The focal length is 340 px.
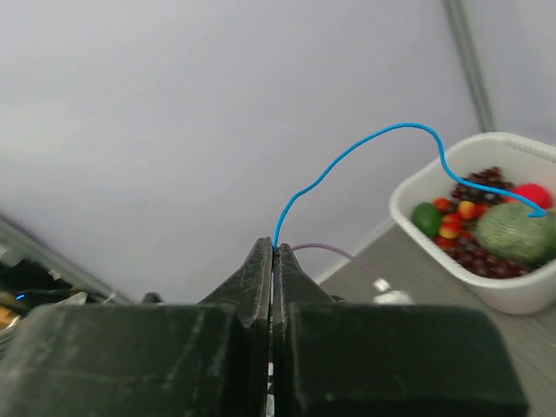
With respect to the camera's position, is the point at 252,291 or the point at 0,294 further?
the point at 0,294

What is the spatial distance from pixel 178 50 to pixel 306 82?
26.8 cm

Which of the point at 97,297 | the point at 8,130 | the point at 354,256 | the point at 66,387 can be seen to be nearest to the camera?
the point at 66,387

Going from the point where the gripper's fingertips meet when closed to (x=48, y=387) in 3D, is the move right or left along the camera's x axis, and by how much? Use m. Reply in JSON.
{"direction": "left", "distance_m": 0.018}

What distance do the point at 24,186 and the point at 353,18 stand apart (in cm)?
74.7

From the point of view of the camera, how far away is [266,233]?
86.5 centimetres

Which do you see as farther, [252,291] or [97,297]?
[97,297]

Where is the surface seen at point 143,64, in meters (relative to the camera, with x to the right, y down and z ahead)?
(-0.254, -0.269, 0.632)

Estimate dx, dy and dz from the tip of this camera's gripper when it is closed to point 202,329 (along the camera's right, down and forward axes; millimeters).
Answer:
(-5, -6, -116)

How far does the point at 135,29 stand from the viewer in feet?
1.981

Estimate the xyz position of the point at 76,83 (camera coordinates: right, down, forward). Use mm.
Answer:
(-371, -227, 615)

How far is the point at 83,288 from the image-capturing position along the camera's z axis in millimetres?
750

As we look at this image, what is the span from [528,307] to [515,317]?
0.041 metres

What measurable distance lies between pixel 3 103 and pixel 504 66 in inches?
40.01

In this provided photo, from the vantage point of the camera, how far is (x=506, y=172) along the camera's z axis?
727 millimetres

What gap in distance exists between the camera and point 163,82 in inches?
25.79

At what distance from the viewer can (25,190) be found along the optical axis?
669mm

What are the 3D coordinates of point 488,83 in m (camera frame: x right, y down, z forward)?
(0.516, -0.307, 0.830)

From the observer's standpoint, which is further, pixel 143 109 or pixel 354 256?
pixel 354 256

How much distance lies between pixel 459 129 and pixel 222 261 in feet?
2.357

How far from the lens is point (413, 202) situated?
0.774 metres

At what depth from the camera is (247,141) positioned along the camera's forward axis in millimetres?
755

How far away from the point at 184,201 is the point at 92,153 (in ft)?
0.684

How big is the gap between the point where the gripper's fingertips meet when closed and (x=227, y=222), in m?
0.692

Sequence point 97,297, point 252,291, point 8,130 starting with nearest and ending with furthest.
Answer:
point 252,291
point 8,130
point 97,297

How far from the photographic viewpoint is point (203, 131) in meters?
0.718

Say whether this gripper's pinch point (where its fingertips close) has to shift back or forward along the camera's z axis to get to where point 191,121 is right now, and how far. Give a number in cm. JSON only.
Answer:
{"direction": "forward", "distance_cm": 55.2}
